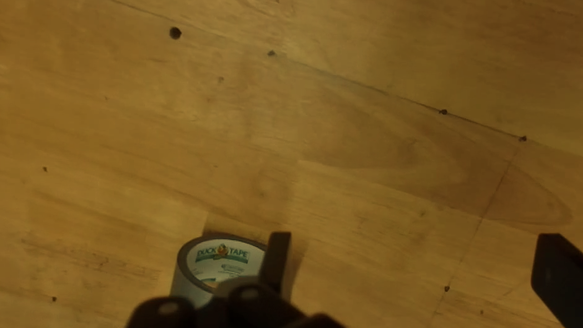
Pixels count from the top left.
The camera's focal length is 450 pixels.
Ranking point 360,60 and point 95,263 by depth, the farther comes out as point 95,263.
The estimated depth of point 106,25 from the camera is 38.0 cm.
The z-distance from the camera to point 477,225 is 38.4 cm.
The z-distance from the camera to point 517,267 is 39.1 cm.
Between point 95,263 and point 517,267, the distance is 40.3 cm.
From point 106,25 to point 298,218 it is 22.3 cm.
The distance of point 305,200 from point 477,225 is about 15.3 cm.
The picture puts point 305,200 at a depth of 40.4 cm.
